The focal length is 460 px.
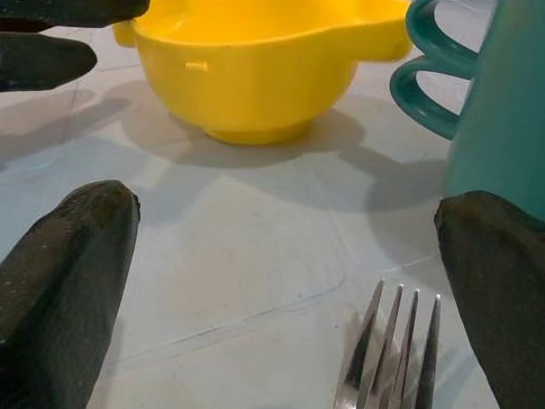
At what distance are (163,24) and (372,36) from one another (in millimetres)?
112

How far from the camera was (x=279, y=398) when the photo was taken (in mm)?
120

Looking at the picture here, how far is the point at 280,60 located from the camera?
17.0 cm

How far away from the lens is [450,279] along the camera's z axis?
0.324ft

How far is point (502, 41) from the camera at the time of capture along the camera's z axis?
0.428 feet

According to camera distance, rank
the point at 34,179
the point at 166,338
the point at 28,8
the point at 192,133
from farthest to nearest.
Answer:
the point at 192,133 > the point at 34,179 > the point at 28,8 > the point at 166,338

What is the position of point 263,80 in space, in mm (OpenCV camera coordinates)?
(-4, -48, 175)

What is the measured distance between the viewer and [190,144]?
215 mm

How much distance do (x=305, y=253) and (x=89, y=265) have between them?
0.322 ft

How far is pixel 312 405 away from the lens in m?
0.118

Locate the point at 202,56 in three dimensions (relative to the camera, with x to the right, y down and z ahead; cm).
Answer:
(-2.6, -5.6, 16.9)

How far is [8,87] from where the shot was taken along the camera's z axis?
17.8 cm

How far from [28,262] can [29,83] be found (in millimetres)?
152

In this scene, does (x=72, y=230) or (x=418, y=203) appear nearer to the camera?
(x=72, y=230)

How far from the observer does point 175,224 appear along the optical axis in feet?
0.558

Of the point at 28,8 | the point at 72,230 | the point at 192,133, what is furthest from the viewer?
the point at 192,133

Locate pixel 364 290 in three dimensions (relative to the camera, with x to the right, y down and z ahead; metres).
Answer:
(0.029, 0.027, 0.148)

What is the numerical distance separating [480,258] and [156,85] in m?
0.155

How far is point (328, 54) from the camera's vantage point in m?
0.177

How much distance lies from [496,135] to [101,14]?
0.156m

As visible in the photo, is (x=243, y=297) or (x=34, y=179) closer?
(x=243, y=297)

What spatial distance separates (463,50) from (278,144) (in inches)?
3.58
